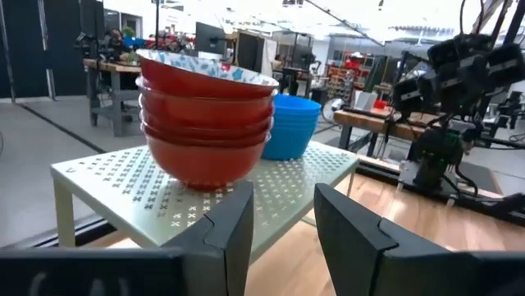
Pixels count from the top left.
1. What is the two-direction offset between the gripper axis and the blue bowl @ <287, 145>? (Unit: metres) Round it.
right 0.02; down 0.05
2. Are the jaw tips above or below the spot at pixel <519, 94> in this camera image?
below
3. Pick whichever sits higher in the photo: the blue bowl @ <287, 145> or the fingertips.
the blue bowl @ <287, 145>
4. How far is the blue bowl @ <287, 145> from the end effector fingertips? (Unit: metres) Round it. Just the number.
0.23
